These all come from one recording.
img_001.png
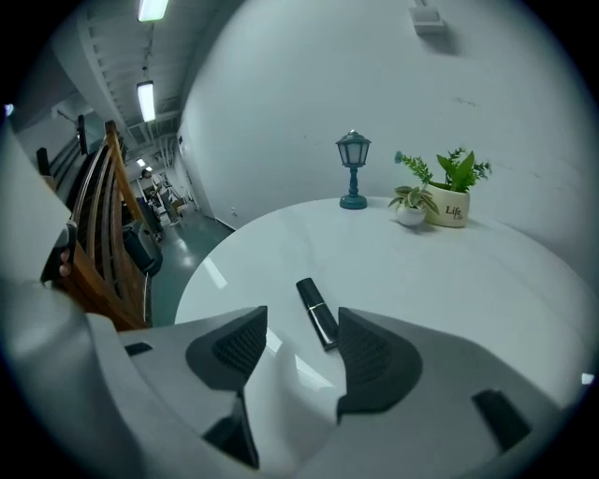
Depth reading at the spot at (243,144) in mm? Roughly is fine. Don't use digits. Eight hundred seventy-six millimetres
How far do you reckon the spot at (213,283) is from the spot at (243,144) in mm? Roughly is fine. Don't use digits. One thousand sixty-five millimetres
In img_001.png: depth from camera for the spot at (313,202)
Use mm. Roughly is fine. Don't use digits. Four hundred thirty-five millimetres
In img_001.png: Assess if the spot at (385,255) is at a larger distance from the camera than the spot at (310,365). Yes
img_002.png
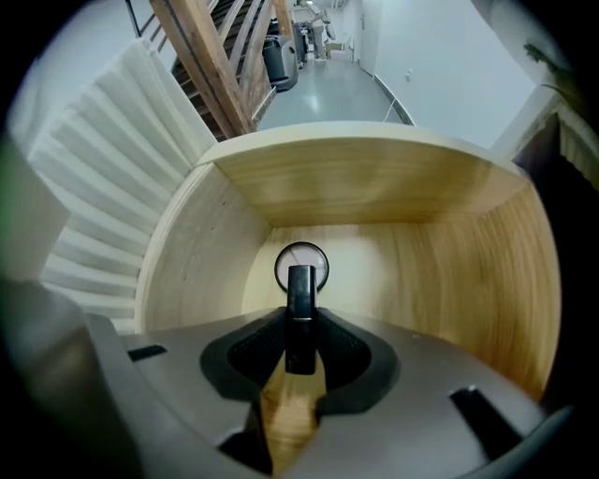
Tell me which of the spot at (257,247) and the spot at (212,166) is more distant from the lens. The spot at (257,247)
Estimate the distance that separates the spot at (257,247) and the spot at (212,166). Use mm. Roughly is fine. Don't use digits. Ninety-eight millimetres
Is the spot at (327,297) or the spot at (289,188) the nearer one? The spot at (289,188)
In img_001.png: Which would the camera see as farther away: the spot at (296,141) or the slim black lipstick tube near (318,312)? The spot at (296,141)
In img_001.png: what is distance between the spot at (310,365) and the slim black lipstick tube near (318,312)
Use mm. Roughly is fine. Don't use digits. Forty-eight millimetres
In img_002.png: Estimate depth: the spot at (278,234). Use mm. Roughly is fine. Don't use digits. One hundred fifty-seven millimetres
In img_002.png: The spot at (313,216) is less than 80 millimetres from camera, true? No
